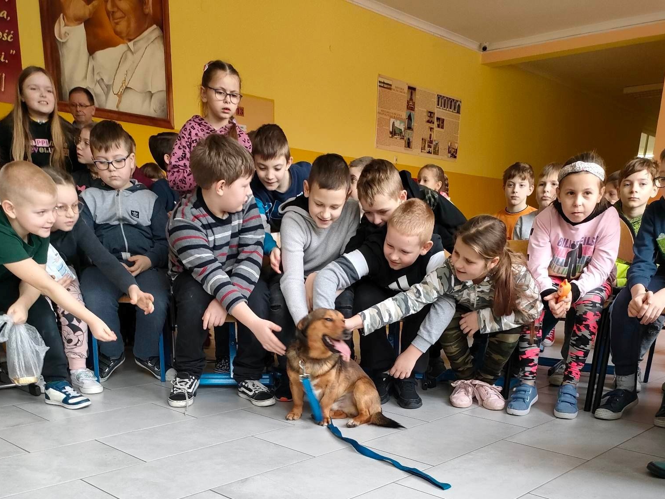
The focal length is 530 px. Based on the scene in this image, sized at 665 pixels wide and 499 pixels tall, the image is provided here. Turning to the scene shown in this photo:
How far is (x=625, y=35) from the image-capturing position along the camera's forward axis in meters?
6.74

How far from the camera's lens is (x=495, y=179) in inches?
334

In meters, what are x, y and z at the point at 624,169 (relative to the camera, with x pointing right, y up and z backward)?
(1.62, 0.45, -2.92)

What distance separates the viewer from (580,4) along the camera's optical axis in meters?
6.35

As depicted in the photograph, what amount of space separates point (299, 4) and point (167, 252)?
3.78 m

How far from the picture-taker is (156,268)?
2.67m

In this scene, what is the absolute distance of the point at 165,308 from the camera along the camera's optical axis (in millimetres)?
2503

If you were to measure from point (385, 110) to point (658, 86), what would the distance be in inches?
236

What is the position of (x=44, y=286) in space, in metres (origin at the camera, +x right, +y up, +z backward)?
(-1.09, -0.14, -2.00)

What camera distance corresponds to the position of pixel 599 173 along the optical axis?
2379mm

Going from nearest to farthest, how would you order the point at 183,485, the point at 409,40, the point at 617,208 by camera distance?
the point at 183,485 < the point at 617,208 < the point at 409,40

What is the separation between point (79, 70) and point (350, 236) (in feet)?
9.43

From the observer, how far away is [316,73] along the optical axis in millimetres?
5747

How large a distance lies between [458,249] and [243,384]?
1094 millimetres

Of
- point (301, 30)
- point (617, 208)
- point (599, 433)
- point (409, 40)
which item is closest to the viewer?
point (599, 433)

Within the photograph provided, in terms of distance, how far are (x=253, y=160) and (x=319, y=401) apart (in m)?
1.12

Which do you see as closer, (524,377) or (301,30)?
(524,377)

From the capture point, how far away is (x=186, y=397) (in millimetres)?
2176

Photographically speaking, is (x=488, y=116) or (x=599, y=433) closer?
(x=599, y=433)

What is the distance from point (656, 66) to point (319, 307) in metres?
8.81

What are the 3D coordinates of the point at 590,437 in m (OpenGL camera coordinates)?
(0.95, -0.69, -1.93)

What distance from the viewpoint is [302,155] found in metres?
5.64
